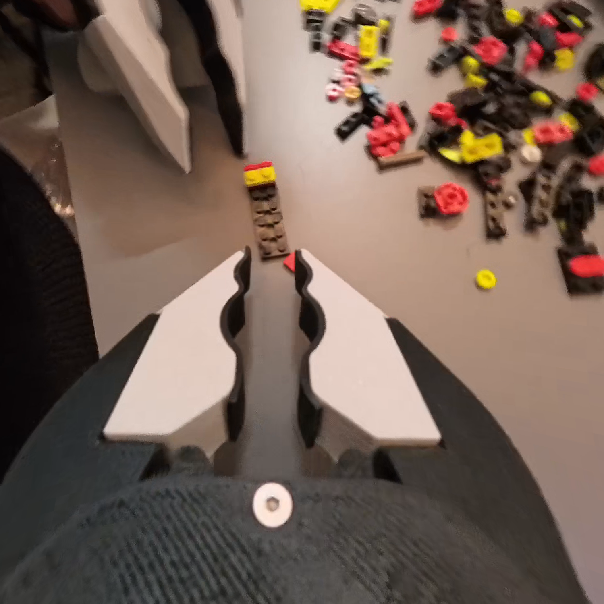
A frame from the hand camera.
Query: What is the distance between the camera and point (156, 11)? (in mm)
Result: 173 mm
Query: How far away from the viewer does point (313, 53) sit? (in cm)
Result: 19.1 cm
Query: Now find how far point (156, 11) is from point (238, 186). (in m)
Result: 0.116 m
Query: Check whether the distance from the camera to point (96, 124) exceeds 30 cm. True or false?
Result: false
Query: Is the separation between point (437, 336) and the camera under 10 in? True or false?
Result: true
